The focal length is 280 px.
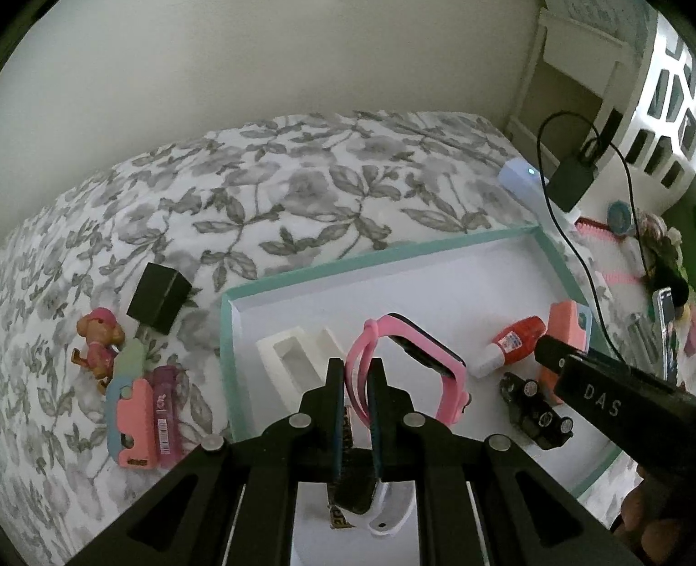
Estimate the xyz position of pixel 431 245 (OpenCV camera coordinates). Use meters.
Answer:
(0.063, -0.029, 0.206)

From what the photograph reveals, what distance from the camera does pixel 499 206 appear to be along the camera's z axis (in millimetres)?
273

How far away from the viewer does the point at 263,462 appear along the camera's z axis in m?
0.06

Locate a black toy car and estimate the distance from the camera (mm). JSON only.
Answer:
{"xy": [535, 410], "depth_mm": 135}

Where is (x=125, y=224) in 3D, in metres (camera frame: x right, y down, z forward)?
(-0.271, -0.075, 0.257)

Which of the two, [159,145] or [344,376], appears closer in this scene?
[344,376]

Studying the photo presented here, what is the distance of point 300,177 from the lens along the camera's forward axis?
0.914 ft

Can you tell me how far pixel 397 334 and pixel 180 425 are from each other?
16.9 centimetres

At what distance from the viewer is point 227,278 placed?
220mm

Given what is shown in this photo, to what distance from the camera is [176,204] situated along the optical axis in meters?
0.27

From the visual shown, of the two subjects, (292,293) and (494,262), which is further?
(494,262)

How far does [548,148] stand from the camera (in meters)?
0.36

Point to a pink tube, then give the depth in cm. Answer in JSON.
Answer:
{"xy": [166, 415], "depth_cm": 15.1}

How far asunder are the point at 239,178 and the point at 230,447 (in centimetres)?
28.9

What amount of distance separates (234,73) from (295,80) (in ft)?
0.33

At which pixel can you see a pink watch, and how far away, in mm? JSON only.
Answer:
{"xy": [412, 369], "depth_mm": 179}

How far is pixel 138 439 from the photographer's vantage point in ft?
0.42

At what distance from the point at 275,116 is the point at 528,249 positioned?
0.42 m

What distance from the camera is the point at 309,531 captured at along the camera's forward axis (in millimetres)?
121

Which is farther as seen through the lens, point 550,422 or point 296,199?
point 296,199

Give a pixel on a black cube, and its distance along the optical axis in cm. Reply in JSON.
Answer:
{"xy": [159, 296], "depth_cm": 18.1}
